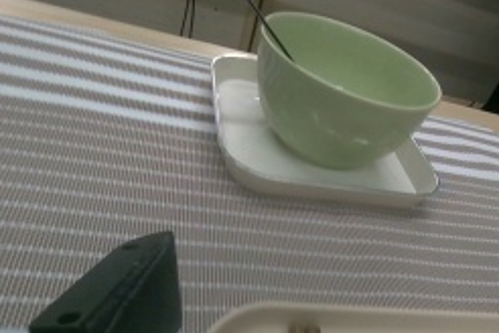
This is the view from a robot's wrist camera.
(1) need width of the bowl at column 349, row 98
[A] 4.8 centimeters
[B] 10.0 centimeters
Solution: [B] 10.0 centimeters
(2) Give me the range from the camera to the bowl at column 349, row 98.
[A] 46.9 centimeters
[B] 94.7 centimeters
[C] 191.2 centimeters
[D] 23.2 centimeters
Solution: [D] 23.2 centimeters
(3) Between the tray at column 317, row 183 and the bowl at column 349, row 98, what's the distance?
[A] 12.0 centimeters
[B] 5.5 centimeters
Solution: [B] 5.5 centimeters
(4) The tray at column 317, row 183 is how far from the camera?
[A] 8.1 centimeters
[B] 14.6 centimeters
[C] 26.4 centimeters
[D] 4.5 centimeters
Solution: [C] 26.4 centimeters
